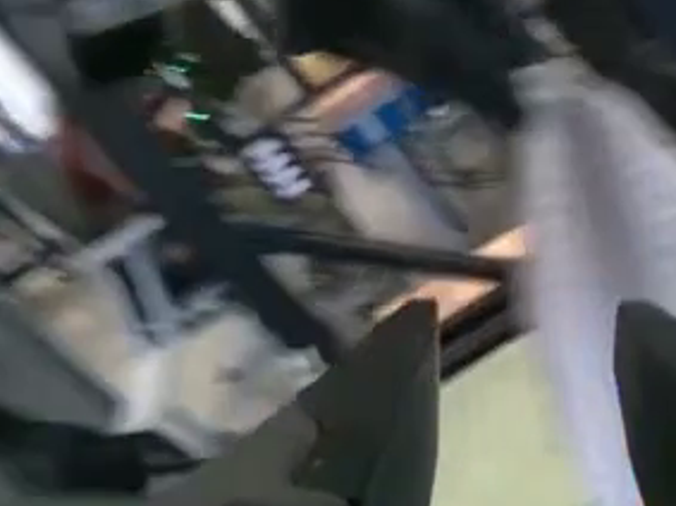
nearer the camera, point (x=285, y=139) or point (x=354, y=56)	Point (x=354, y=56)
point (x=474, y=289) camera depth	80.5 cm
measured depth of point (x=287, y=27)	22.6 cm
